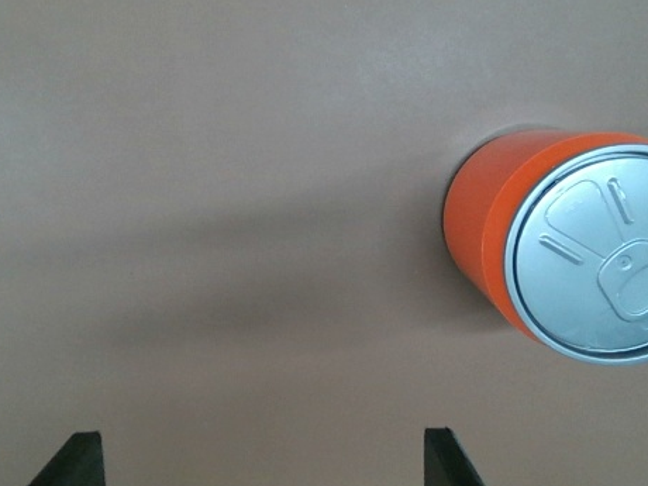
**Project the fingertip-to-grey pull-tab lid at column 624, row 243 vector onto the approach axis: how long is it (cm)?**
The grey pull-tab lid at column 624, row 243 is 22.9 cm ahead.

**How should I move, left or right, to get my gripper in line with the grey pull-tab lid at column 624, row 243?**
Right!

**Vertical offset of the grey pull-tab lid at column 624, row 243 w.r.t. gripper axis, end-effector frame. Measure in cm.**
Nudge it 3.0 cm up.

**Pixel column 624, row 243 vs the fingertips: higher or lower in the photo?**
In the photo, pixel column 624, row 243 appears higher than the fingertips.

